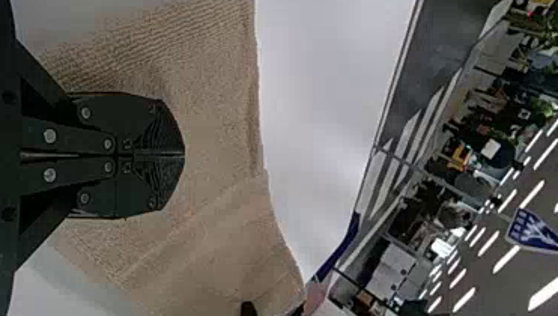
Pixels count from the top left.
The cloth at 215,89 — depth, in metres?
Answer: About 0.242 metres.
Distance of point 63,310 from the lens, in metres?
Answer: Somewhere near 0.244 metres.
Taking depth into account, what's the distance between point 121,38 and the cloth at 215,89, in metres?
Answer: 0.081 metres or so.
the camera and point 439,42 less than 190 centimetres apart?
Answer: No.
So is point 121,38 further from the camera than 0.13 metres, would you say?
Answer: Yes.
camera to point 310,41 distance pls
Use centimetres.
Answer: About 31.6 centimetres.
